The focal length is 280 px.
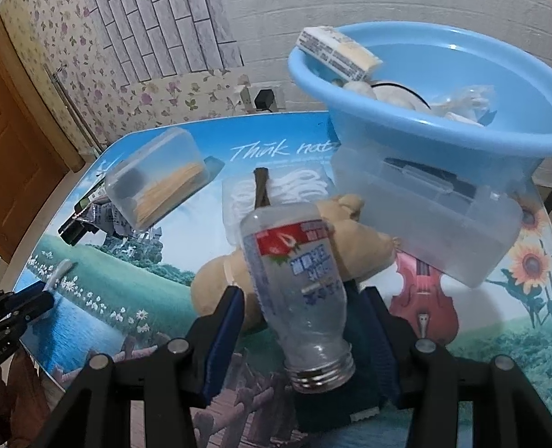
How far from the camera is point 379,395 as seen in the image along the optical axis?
0.119m

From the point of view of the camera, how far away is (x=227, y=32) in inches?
27.34

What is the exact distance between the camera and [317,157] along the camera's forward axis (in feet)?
0.835

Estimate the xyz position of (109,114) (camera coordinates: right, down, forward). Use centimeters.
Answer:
(-88.9, -56.1, 120.2)

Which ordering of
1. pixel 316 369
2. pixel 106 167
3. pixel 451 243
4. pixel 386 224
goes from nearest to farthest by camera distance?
1. pixel 316 369
2. pixel 451 243
3. pixel 386 224
4. pixel 106 167

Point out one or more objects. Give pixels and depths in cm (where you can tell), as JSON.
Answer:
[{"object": "small clear box", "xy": [153, 179]}, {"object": "clear lidded box", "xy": [441, 225]}, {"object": "clear plastic bottle", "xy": [299, 295]}, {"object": "printed box", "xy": [335, 48], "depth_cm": 17.8}, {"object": "beige plush toy", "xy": [363, 239], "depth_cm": 14.4}, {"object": "light blue basin", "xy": [533, 126], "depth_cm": 16.1}]

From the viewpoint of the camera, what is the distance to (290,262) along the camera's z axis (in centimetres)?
10.4

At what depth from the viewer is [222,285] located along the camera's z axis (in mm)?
140

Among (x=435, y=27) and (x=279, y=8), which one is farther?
(x=279, y=8)

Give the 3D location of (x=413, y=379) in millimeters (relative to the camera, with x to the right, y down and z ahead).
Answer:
(38, 45, 64)

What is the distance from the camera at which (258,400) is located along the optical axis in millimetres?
135

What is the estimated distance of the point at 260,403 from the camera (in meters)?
0.134

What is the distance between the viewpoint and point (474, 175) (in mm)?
122

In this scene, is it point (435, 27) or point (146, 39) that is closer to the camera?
point (435, 27)

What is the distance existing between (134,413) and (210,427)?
5.9 cm

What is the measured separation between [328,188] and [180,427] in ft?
0.576

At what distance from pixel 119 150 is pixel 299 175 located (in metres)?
0.334

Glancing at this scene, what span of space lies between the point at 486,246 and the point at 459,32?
26.9cm
